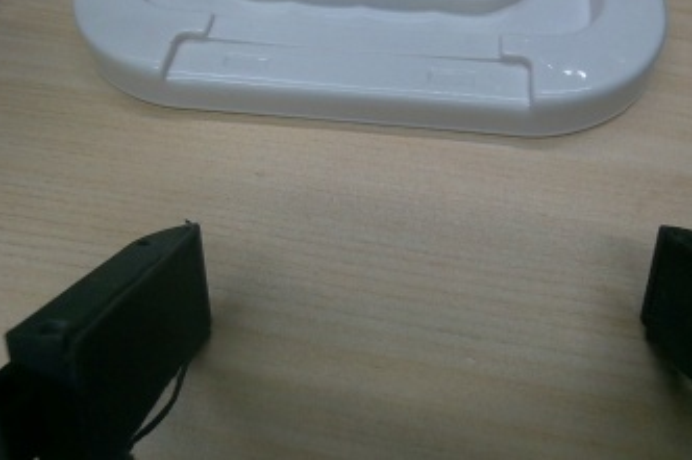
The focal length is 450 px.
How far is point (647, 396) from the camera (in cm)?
9.1
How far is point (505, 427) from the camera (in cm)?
8.9
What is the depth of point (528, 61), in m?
0.12
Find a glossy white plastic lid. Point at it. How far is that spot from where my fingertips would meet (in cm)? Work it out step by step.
Where the fingertips would meet: pixel (418, 236), depth ≈ 11.2 cm
Glossy white plastic lid: pixel (480, 46), depth ≈ 12.1 cm
Ahead = object depth - fingertip depth = 12.1 - 11.2 = 0.9 cm
Right of the fingertips ≈ 1.7 cm
Down from the fingertips ≈ -5.0 cm
Straight-line distance = sqrt(ahead^2 + right^2 + down^2) = sqrt(0.9^2 + 1.7^2 + (-5.0)^2) = 5.4 cm
